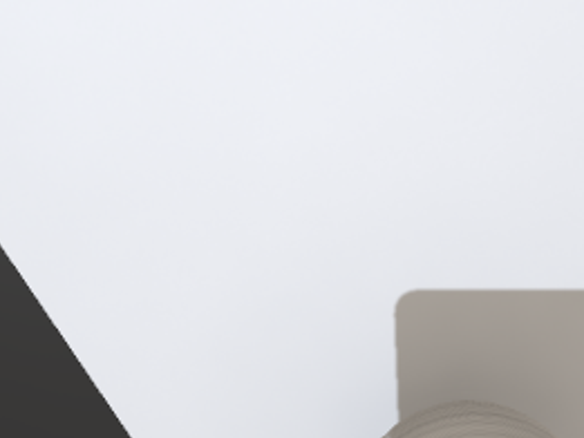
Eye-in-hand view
- Not the pixel distance, the real one: how far is point (312, 280) from point (412, 240)?
- 0.7 in
- What's the distance to point (177, 132) from the camera position?
- 5.6 in
- What's the z-distance of point (211, 141) from the camera?
- 5.6 in
